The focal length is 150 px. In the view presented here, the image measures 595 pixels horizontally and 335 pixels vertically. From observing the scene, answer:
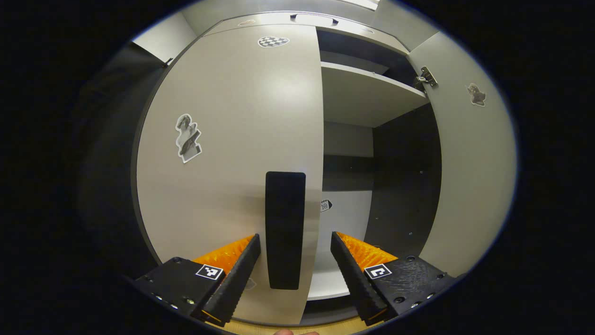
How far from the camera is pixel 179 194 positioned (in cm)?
12.8

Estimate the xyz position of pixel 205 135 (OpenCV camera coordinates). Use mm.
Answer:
(-95, -38, 134)

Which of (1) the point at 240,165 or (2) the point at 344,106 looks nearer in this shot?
(1) the point at 240,165

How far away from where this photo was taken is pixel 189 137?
13.1 centimetres

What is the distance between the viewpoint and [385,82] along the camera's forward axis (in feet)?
0.625

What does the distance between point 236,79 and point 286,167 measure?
0.431 feet

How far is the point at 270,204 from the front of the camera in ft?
0.346

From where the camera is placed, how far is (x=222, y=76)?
0.451ft

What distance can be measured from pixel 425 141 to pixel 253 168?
12.97 inches

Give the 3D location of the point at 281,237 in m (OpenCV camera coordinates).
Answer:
(-0.013, 0.061, 0.105)

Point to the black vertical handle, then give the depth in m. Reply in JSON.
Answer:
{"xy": [285, 229], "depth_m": 0.106}

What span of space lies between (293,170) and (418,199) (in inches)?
11.64

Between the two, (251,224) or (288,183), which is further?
(251,224)

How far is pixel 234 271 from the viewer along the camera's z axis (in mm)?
71

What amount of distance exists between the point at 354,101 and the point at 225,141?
11.00 inches

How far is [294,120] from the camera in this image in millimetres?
142

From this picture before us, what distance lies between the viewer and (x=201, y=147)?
0.435 ft

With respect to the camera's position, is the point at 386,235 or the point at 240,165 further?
the point at 386,235
